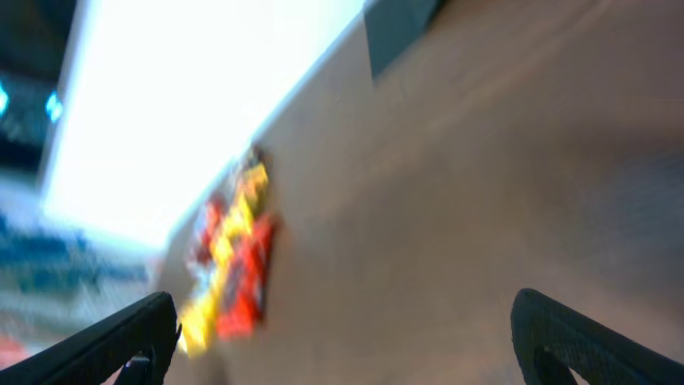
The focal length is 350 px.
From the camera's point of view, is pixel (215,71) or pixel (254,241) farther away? Pixel (215,71), by depth.
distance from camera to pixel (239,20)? Estimated at 60.3 centimetres.
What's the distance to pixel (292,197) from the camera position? 50.3 centimetres from the camera.
